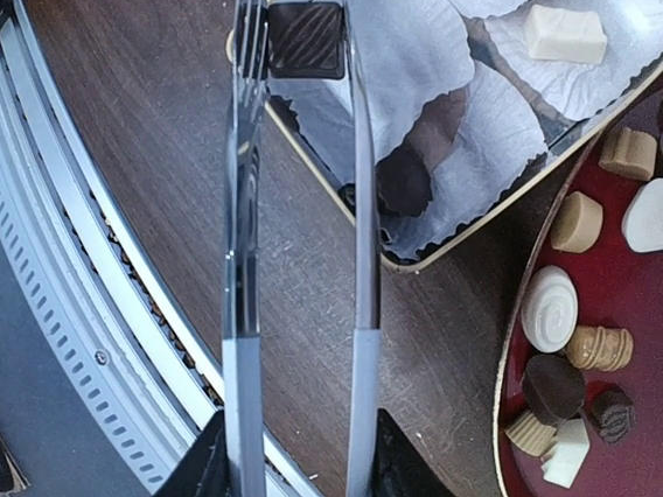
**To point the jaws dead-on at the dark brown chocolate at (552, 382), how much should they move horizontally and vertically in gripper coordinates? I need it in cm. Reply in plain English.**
The sideways and vertical offset from the gripper's axis to the dark brown chocolate at (552, 382) is 11.2 cm to the right and 3.6 cm down.

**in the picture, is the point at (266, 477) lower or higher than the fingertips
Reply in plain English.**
The point at (266, 477) is lower in the picture.

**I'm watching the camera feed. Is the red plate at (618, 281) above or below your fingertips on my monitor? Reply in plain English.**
The red plate at (618, 281) appears above the fingertips in the image.

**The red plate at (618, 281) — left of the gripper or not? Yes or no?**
No.

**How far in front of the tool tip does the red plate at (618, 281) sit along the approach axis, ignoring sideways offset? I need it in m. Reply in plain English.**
Along where the gripper points, the separation between its tips and the red plate at (618, 281) is 0.055 m.

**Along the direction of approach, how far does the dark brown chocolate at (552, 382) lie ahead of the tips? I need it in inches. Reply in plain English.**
The along-axis distance from the fingertips to the dark brown chocolate at (552, 382) works out to 1.4 in.

